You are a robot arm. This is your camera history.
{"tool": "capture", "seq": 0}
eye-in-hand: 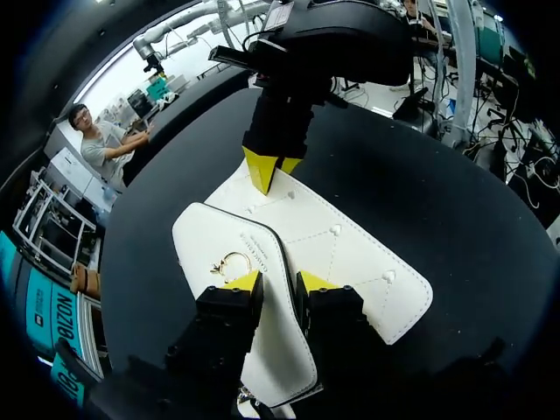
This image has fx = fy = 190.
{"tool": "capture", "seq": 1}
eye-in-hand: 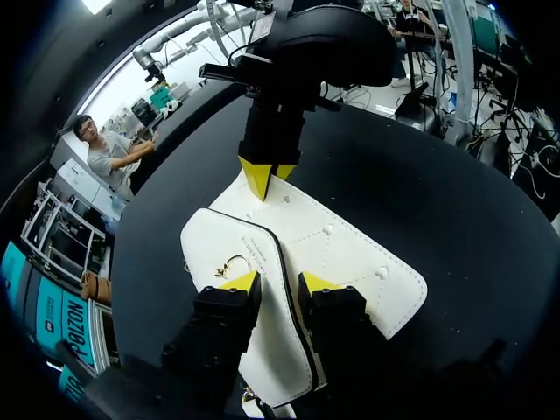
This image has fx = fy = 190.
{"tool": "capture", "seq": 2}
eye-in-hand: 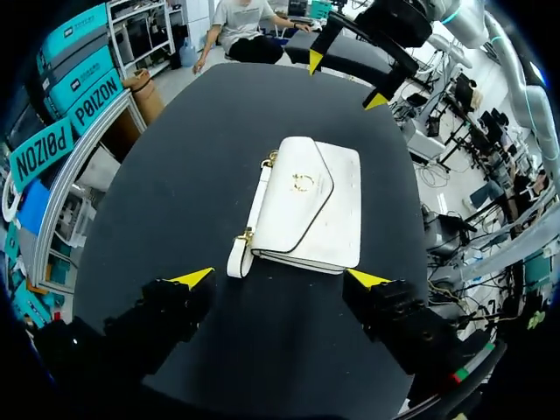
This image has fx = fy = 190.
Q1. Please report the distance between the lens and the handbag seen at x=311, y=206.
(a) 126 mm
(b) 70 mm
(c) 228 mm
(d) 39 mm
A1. (c)

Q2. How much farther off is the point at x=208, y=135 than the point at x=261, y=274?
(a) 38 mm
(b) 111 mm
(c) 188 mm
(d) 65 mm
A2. (b)

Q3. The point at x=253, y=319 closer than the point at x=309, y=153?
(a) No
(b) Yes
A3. (b)

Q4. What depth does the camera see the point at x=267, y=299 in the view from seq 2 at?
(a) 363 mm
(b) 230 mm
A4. (b)

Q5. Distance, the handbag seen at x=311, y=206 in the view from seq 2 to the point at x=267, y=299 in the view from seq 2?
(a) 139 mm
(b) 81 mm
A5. (a)

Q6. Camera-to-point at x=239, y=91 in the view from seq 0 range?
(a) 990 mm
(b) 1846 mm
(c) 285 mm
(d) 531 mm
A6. (d)

